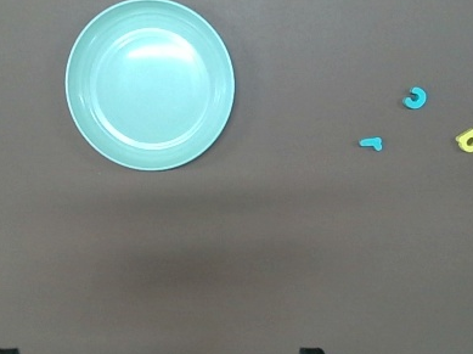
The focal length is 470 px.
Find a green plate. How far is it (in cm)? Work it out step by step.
Location: (147, 71)
Opposite edges: (66, 83), (234, 83)
Apparent size = 234 − 66 = 168 px
Physical size ≈ 19.7 cm
Distance = focal length × physical size ÷ apparent size = 470 × 19.7 ÷ 168 = 55.1 cm
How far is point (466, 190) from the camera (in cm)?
57.7
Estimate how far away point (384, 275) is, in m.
0.602
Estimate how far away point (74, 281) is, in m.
0.623
